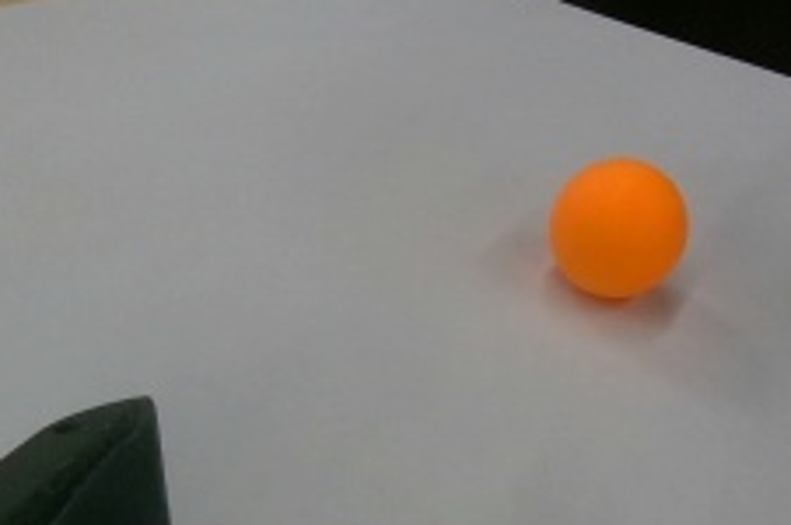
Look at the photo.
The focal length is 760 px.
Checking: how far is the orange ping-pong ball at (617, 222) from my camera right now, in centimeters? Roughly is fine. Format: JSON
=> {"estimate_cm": 21}
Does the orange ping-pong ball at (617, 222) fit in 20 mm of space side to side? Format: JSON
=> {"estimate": false}
